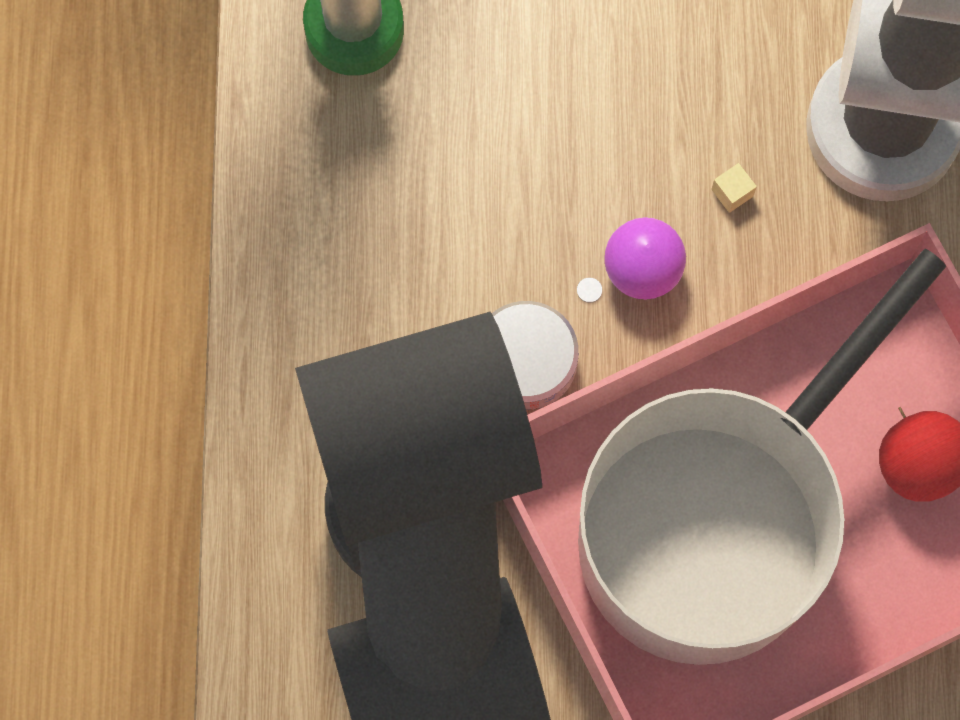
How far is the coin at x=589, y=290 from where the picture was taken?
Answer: 6.4 feet
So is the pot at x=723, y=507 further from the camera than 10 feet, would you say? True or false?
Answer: False
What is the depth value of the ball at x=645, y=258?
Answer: 6.2 feet
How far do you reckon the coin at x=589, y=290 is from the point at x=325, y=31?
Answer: 1.0 feet
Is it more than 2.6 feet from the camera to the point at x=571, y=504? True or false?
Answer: True
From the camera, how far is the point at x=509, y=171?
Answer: 6.5 feet
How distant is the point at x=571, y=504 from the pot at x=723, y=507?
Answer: 0.4 feet
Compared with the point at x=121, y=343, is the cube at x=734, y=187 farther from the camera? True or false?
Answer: False
